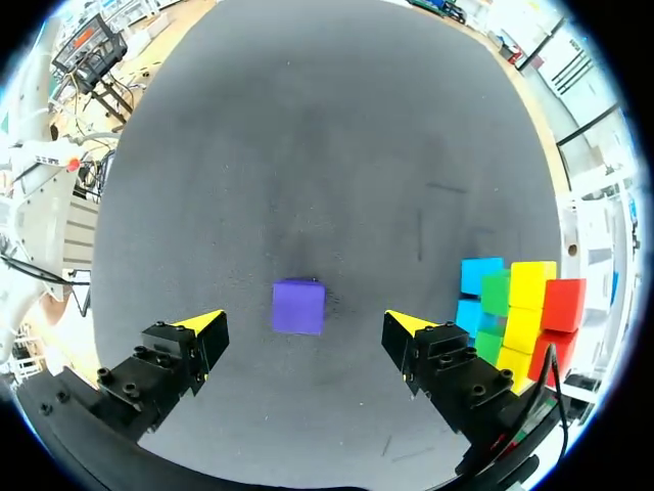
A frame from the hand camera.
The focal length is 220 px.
viewer distance to the untouched purple cube seen at x=298, y=308 - 12cm.
the spot at x=421, y=313 depth estimate - 15cm.
the untouched purple cube seen at x=298, y=308 distance from the spot at x=183, y=223 - 12cm.
Euclidean the spot at x=421, y=313–the spot at x=342, y=306 - 7cm.
